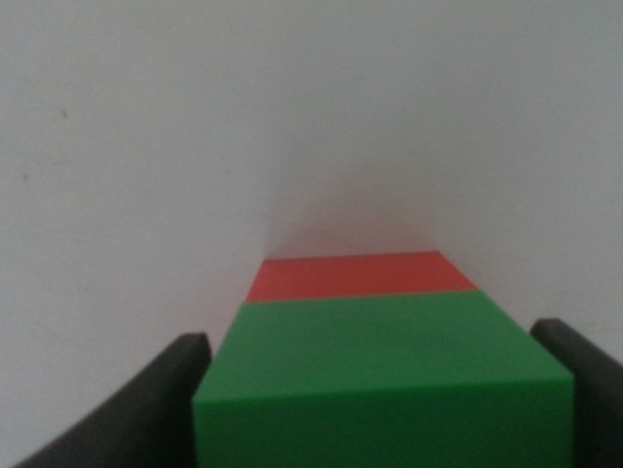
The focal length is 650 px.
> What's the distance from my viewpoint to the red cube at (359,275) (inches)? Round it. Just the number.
6
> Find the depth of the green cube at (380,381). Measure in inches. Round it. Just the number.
4
